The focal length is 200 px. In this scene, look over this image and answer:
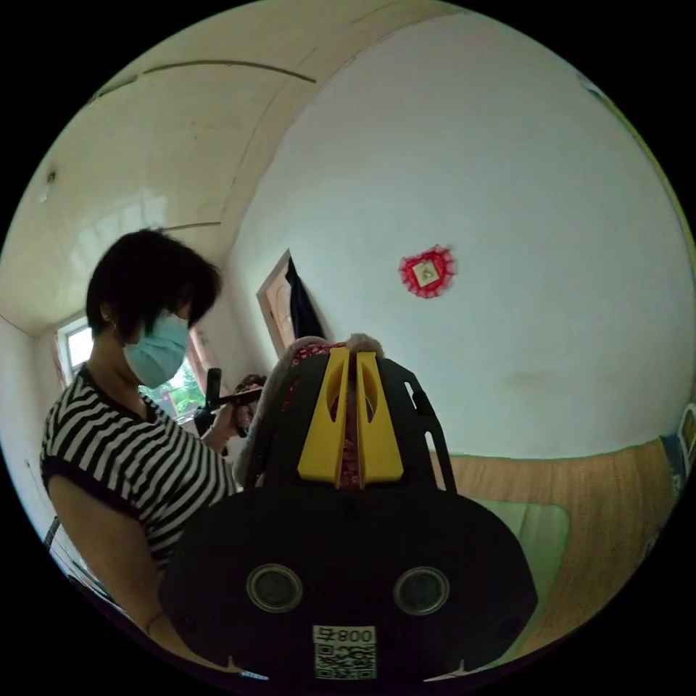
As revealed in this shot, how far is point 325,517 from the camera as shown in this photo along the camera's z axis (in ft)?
0.14

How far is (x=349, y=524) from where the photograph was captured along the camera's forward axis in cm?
4.1

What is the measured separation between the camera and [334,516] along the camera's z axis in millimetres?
43
